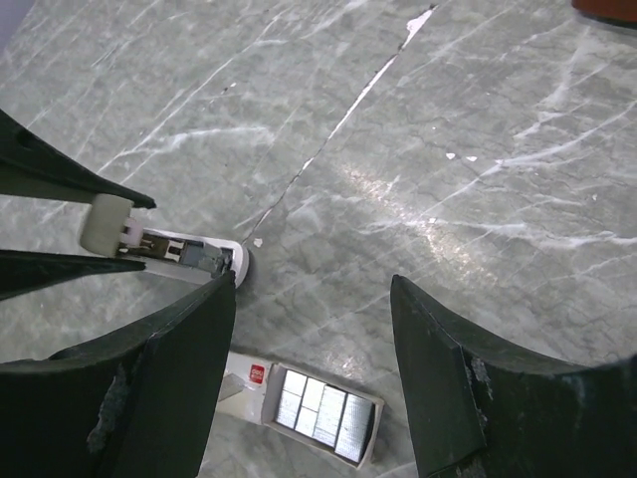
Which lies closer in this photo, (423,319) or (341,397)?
(423,319)

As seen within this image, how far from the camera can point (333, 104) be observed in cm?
24.4

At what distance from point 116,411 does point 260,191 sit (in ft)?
0.64

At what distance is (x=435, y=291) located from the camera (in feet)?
0.62

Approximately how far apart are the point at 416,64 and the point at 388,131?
44 mm

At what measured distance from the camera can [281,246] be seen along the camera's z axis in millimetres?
233

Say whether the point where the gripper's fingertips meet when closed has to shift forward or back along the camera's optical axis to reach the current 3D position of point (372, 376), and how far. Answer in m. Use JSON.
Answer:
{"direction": "forward", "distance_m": 0.041}

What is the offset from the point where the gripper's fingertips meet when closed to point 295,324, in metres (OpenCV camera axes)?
(-0.011, 0.029, 0.067)

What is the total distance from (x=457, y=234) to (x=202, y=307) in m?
0.13

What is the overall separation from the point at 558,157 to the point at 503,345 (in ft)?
0.43

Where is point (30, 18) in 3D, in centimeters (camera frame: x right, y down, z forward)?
(-37.1, -27.5, 48.9)

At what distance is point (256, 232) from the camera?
244 millimetres

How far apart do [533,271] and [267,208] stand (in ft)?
0.50

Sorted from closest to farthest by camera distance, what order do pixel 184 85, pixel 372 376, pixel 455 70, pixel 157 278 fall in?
pixel 372 376 → pixel 455 70 → pixel 157 278 → pixel 184 85

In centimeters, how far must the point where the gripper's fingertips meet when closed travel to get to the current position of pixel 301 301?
7.1

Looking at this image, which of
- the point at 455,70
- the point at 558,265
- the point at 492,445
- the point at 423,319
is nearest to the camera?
the point at 492,445

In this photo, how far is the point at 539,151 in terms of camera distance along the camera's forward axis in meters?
0.18

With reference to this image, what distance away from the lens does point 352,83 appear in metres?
0.24

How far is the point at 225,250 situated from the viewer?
0.768ft

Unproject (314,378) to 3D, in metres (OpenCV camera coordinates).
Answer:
(-0.006, 0.071, 0.197)

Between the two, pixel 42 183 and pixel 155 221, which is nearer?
pixel 42 183

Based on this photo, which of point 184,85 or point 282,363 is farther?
point 184,85

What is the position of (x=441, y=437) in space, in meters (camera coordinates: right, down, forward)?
(0.025, 0.043, 0.084)

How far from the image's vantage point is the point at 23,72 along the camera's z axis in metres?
0.46

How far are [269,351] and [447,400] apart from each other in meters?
0.15

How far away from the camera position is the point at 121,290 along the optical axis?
0.28 meters

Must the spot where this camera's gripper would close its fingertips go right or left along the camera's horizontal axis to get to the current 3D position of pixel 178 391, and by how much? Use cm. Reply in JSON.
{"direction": "left", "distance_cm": 3.0}
